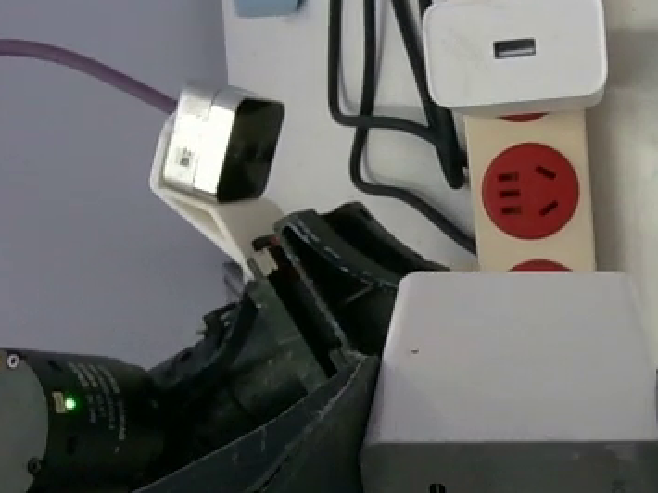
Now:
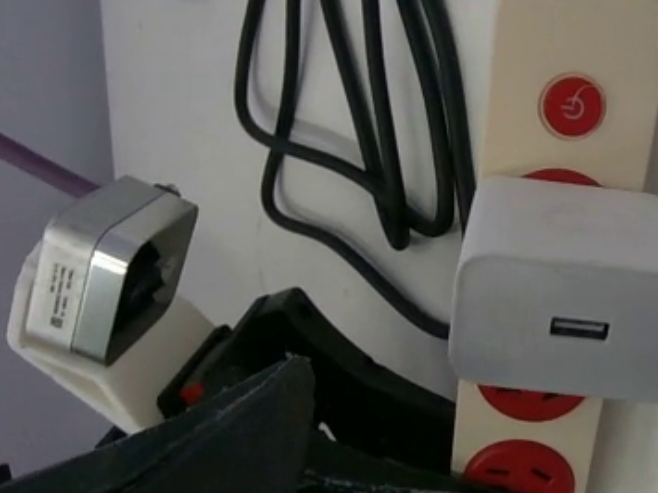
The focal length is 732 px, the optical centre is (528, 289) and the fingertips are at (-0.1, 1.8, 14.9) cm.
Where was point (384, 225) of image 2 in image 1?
[443, 168]
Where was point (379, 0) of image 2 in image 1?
out of view
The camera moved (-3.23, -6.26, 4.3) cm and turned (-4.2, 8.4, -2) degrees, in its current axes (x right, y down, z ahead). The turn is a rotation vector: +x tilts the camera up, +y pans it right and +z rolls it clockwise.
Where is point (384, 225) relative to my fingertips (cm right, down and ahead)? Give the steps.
Same point in image 1: (443, 168)
Lens distortion: small
Corrected for the turn = (443, 168) rotated by (4.2, -8.4, 2) degrees = (335, 103)
Parallax in y = 103 − 225 = -122 px
Pixels from centre = 103 − 289 = -186 px
Depth = (focal length × move down − pixels from centre × move ahead) ÷ parallax = (732 × (-6.26) − (-186) × 4.3) ÷ (-122) = (-4582.32 − (-799.8)) ÷ (-122) = -3782.52 ÷ (-122) = 31.0 cm
Right of the camera = (x − centre x) × depth ÷ focal length = (384 − 528) × 31.0 ÷ 732 = -6.1 cm
Down from the camera = (y − centre y) × depth ÷ focal length = (225 − 289) × 31.0 ÷ 732 = -2.7 cm
Offset = (right, down, depth) − fingertips = (-6.1, -2.7, 31.0) − (-0.1, 1.8, 14.9) = (-6.0, -4.5, 16.1) cm
Would closing now pinch that exact spot? no
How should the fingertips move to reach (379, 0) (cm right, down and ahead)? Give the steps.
Same point in image 1: out of view, so can't triangulate
Depth ≈ 28.9 cm
Right of the camera = (x − centre x) × depth ÷ focal length = (379 − 528) × 28.9 ÷ 732 = -5.9 cm
Down from the camera = (y − centre y) × depth ÷ focal length = (0 − 289) × 28.9 ÷ 732 = -11.4 cm
Offset = (right, down, depth) − fingertips = (-5.9, -11.4, 28.9) − (-0.1, 1.8, 14.9) = (-5.8, -13.2, 14.0) cm
Would closing now pinch that exact spot? no
